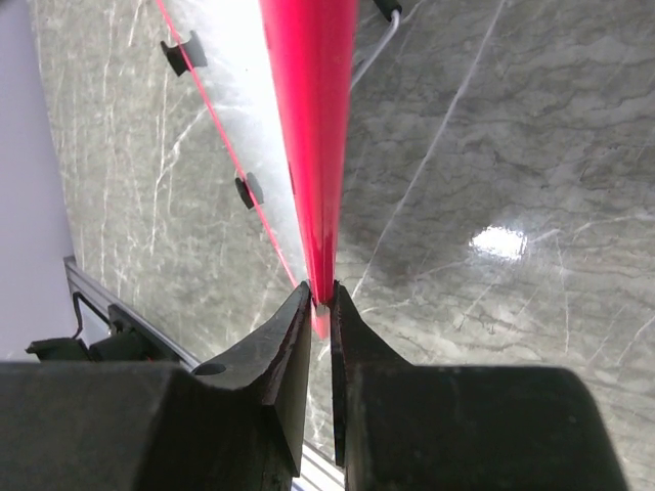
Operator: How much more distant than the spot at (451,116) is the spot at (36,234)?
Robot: About 48.8 centimeters.
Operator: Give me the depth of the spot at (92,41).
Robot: About 48.8 centimeters.
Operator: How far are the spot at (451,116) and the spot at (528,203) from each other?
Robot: About 6.5 centimeters.
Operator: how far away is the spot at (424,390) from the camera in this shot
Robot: About 3.2 centimeters.
